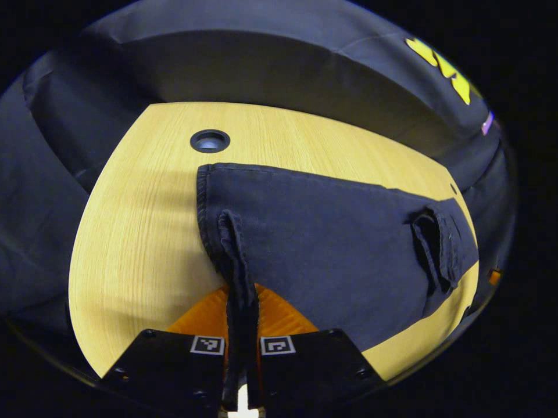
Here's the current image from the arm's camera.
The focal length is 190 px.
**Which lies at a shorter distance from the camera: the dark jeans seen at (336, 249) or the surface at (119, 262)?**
the surface at (119, 262)

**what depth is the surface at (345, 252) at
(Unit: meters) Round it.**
0.20 m

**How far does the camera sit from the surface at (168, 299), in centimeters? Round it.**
13 cm

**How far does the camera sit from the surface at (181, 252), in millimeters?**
152 mm

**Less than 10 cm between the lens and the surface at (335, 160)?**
no

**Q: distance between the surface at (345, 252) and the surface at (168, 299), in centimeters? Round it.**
19 cm

